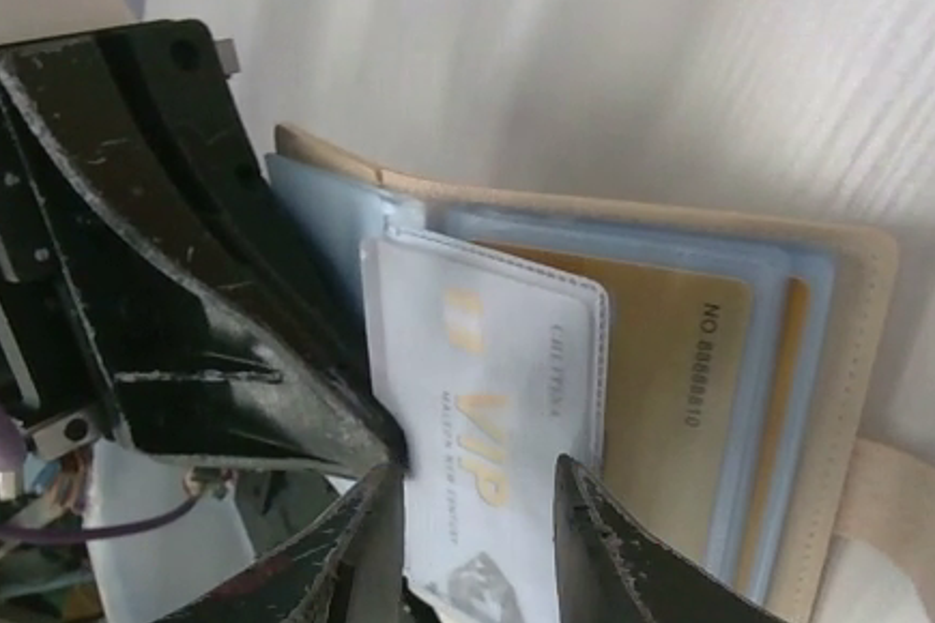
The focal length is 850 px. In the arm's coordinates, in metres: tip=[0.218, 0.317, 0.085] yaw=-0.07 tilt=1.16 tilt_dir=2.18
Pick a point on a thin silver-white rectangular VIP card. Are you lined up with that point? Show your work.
Thin silver-white rectangular VIP card: pixel (497, 396)
Where the gripper would land if it went straight down: (626, 461)
Gap right in the image ≈ -0.006 m
Gap up in the image ≈ 0.014 m
Image right, in the arm's axes = (cos(yaw), sin(yaw)) = (cos(-0.07), sin(-0.07)) = (0.998, -0.070)
Image up, in the arm's axes = (-sin(yaw), cos(yaw)) = (0.070, 0.998)
Move = gap right * image right + gap up * image up = -0.006 * (0.998, -0.070) + 0.014 * (0.070, 0.998) = (-0.005, 0.014) m
Target = tip + move = (0.218, 0.317) + (-0.005, 0.014) = (0.213, 0.331) m
Length of the move = sqrt((-0.005)^2 + 0.014^2) = 0.015 m
Lined up (within 0.02 m)? 0.015 < 0.02, so yes
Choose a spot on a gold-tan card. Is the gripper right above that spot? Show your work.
Gold-tan card: pixel (682, 383)
Where the gripper would land if it went straight down: (626, 461)
Gap right in the image ≈ 0.011 m
Gap up in the image ≈ 0.016 m
Image right, in the arm's axes = (cos(yaw), sin(yaw)) = (cos(-0.07), sin(-0.07)) = (0.998, -0.070)
Image up, in the arm's axes = (-sin(yaw), cos(yaw)) = (0.070, 0.998)
Move = gap right * image right + gap up * image up = 0.011 * (0.998, -0.070) + 0.016 * (0.070, 0.998) = (0.012, 0.015) m
Target = tip + move = (0.218, 0.317) + (0.012, 0.015) = (0.230, 0.332) m
Length of the move = sqrt(0.012^2 + 0.015^2) = 0.019 m
Lined up (within 0.02 m)? 0.019 < 0.02, so yes
